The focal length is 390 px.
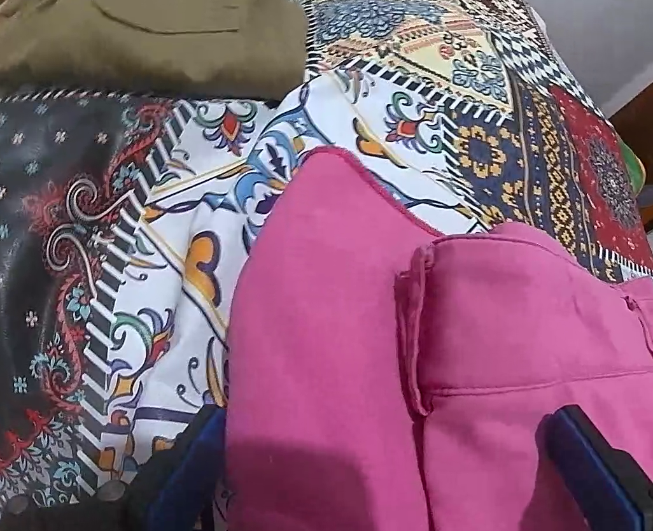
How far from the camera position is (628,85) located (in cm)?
162.2

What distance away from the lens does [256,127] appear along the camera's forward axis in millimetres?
227

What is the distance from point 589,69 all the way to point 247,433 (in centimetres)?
237.2

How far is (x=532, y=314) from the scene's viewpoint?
105 millimetres

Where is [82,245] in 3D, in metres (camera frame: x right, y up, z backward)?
(-0.107, 0.011, -0.146)

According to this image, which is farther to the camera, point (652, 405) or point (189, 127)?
point (189, 127)

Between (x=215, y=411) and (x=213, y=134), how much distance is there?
0.160 meters

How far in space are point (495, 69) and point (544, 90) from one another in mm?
106

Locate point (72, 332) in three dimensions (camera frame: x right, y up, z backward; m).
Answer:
(-0.104, -0.024, -0.132)

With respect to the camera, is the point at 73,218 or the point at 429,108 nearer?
the point at 73,218

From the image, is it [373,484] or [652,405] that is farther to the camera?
[652,405]

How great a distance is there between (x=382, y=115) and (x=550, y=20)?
1.854m

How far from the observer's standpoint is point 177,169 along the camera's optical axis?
191 millimetres

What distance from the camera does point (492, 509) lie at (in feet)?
0.265

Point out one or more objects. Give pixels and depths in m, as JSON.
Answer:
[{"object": "olive garment", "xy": [142, 11], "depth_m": 0.209}, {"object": "pink pants", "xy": [454, 397], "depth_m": 0.099}]

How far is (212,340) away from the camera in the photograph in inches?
4.92

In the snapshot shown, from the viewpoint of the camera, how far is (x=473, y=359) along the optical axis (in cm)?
10.1

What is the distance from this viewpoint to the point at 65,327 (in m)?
0.130
